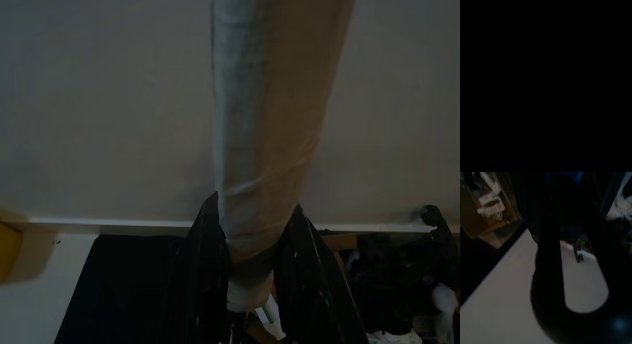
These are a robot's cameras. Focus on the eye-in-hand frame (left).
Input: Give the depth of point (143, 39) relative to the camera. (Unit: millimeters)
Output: 316 mm.
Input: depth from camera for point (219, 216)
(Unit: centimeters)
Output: 7.5 cm.
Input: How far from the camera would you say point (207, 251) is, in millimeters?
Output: 67 mm.
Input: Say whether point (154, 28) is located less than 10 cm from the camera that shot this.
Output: No.
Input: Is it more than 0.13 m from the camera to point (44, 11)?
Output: Yes.
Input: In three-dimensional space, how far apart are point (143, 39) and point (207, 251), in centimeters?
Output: 30.9 cm.
